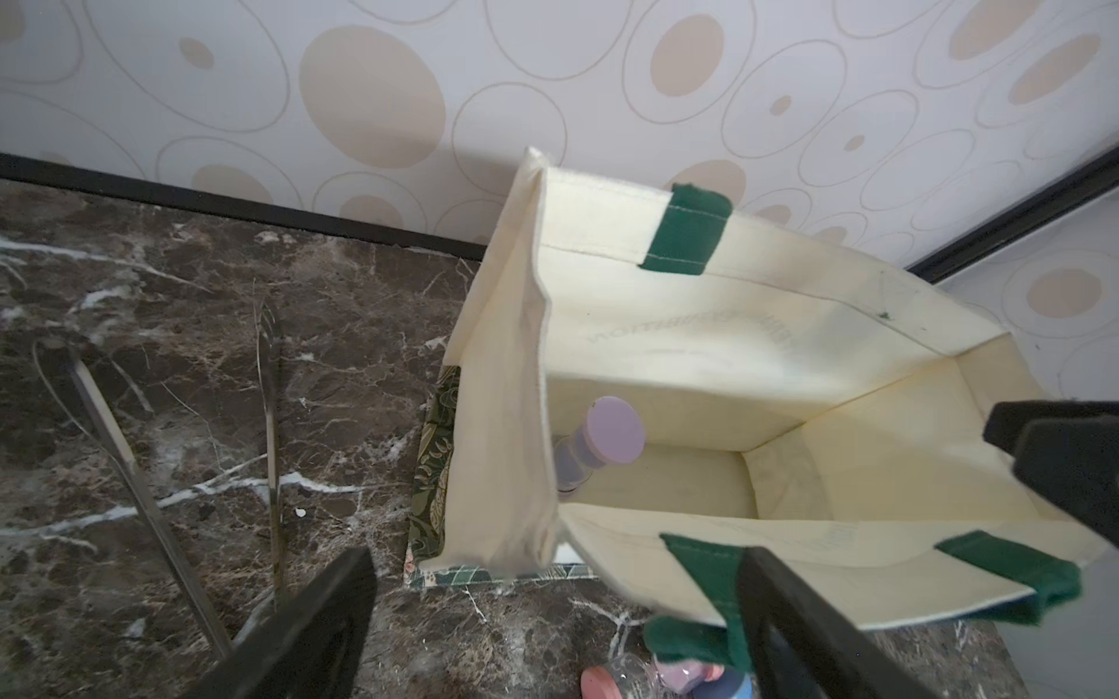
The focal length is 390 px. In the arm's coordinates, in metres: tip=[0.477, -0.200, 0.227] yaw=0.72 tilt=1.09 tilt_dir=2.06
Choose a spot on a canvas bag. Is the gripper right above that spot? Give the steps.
Canvas bag: at (810, 380)
Spot straight below the gripper: (427, 599)
Offset right in the image ≈ 0.247 m
Offset up in the image ≈ 0.136 m
Image right, in the arm's axes = (cos(yaw), sin(yaw)) = (cos(0.72), sin(0.72)) = (0.752, 0.659)
Image up, in the arm's axes = (-sin(yaw), cos(yaw)) = (-0.659, 0.752)
Move = offset right × image right + offset up × image up = 0.247 × (0.752, 0.659) + 0.136 × (-0.659, 0.752) = (0.096, 0.265) m
Target = tip + move = (0.477, -0.200) + (0.096, 0.265) = (0.573, 0.065) m
Length of the move = √(0.096² + 0.265²) = 0.282 m
Lined up (within 0.02 m)? 0.282 ≥ 0.02, so no
